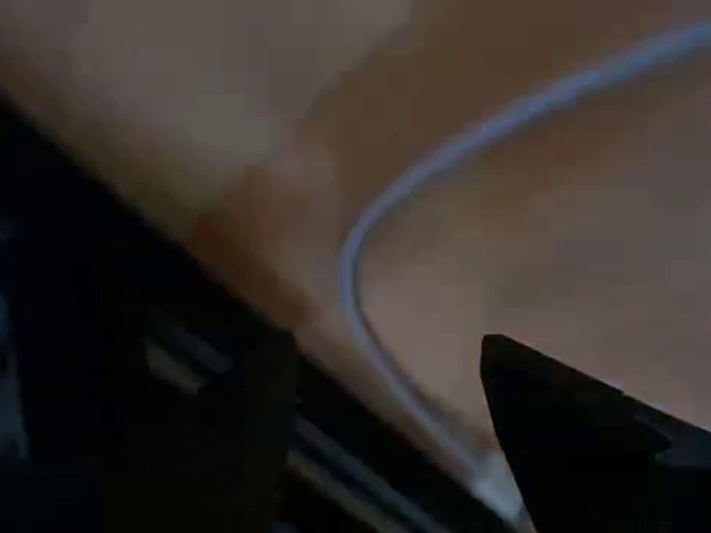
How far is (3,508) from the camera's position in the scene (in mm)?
35

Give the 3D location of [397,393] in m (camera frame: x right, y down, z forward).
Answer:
(0.014, 0.044, 0.166)

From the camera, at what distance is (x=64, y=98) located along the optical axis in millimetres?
115

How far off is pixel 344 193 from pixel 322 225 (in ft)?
0.040

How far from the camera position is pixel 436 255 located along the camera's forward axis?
12.7cm

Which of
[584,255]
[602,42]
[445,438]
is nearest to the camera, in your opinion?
[602,42]

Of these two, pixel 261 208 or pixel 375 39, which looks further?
pixel 261 208

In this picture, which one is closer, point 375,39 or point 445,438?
point 375,39

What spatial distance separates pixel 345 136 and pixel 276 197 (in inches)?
1.00

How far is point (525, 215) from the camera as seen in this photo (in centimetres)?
11.6

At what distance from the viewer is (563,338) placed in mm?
138

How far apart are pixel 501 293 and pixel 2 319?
130 mm

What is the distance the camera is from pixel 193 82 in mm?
107

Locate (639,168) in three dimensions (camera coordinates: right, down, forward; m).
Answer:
(0.061, -0.021, 0.105)

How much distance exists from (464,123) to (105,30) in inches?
3.17

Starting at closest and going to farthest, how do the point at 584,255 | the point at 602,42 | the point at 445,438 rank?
the point at 602,42
the point at 584,255
the point at 445,438

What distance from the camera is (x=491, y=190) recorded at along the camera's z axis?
11.3cm

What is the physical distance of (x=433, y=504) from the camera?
0.612 ft

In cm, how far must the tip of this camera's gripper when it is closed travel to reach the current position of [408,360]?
4.7

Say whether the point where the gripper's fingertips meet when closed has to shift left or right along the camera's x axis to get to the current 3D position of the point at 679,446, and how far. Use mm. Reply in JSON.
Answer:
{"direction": "right", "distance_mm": 32}

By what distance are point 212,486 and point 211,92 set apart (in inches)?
3.35

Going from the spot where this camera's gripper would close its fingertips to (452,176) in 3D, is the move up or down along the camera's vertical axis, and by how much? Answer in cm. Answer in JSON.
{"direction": "up", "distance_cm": 4.1}

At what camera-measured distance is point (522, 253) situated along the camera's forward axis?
123 millimetres

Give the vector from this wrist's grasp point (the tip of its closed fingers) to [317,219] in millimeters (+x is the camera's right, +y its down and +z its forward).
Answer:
(-17, -32, 16)

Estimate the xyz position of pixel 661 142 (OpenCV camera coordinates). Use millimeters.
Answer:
(64, -26, 101)

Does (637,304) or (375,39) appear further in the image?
(637,304)

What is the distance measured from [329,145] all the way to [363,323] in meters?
0.058
